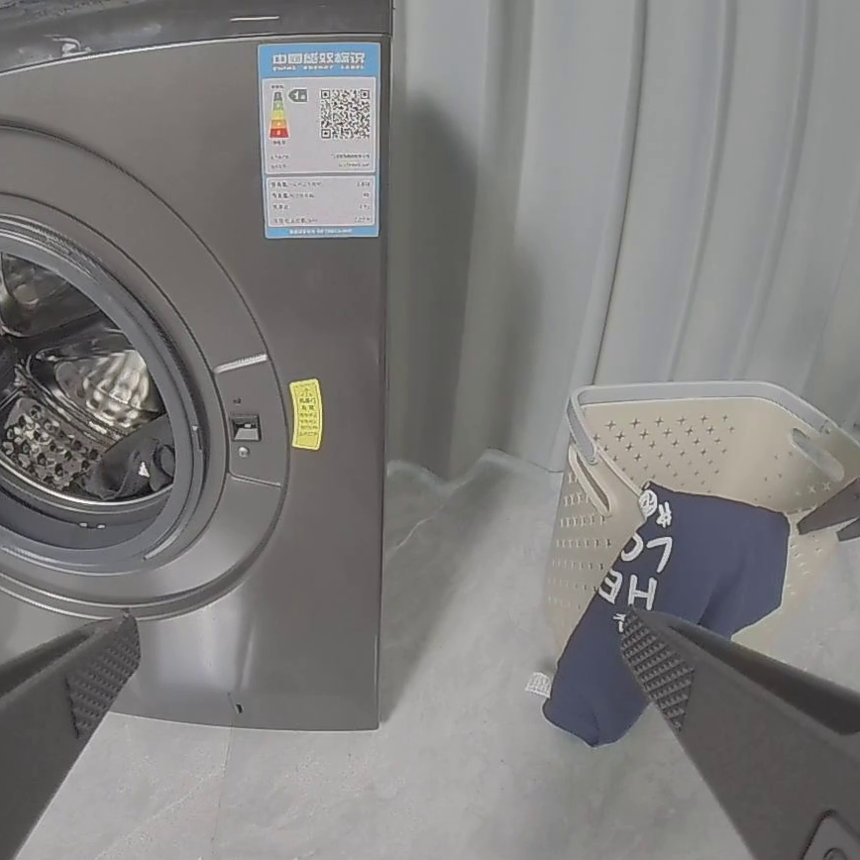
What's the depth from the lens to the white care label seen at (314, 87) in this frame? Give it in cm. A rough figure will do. 26 centimeters
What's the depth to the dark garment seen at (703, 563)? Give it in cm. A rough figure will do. 41 centimeters
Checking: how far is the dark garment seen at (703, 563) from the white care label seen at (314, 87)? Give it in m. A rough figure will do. 0.51 meters
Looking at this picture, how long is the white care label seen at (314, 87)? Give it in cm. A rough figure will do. 11 centimeters
